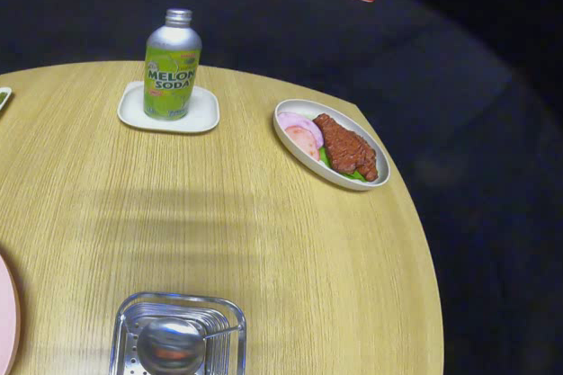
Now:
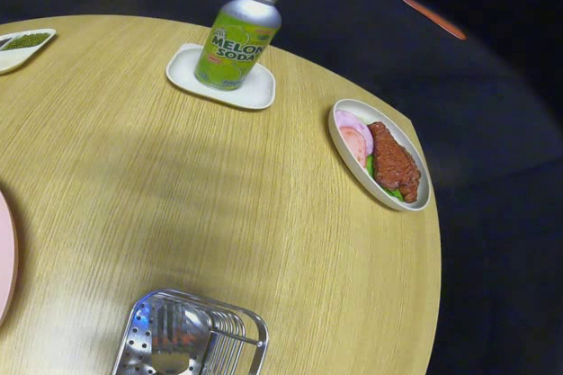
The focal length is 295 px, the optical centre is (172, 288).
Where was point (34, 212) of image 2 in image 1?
[27, 262]
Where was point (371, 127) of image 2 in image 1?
[316, 120]
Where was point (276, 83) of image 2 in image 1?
[218, 101]
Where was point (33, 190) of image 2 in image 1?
[23, 242]
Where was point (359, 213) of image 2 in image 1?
[325, 203]
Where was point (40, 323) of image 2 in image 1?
[49, 357]
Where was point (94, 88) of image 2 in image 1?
[57, 142]
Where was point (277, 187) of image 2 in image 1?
[239, 197]
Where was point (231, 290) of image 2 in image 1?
[219, 298]
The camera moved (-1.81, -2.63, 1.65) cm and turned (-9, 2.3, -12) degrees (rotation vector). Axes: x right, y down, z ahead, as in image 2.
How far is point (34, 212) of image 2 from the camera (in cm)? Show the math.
In image 1: (27, 262)
Lens distortion: too large to triangulate
Estimated depth ≈ 23.4 cm
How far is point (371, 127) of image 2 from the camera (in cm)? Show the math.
In image 1: (316, 120)
Lens distortion: too large to triangulate
Estimated depth ≈ 28.2 cm
